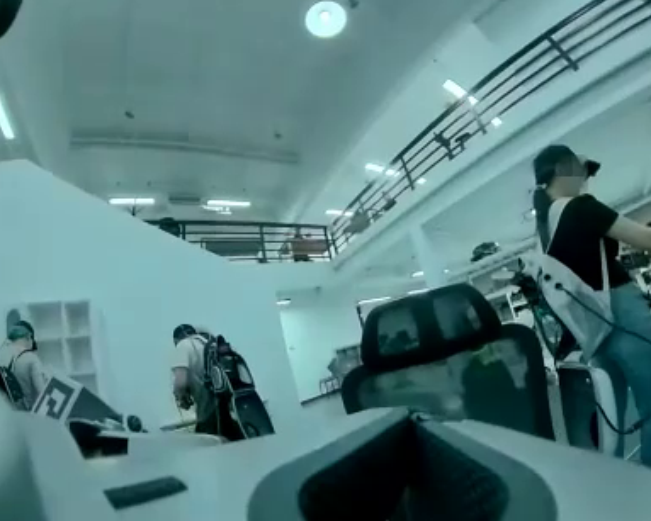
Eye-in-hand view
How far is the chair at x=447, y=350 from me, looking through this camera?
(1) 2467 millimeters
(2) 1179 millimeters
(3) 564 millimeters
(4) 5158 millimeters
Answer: (3)
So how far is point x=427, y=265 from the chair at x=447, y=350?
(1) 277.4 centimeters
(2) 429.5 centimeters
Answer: (1)
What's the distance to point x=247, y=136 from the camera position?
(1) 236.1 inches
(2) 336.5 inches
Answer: (1)
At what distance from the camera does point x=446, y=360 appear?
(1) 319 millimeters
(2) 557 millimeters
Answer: (2)
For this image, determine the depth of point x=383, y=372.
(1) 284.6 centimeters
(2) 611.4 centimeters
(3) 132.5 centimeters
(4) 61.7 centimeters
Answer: (4)
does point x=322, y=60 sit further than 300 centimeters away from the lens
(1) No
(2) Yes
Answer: (2)
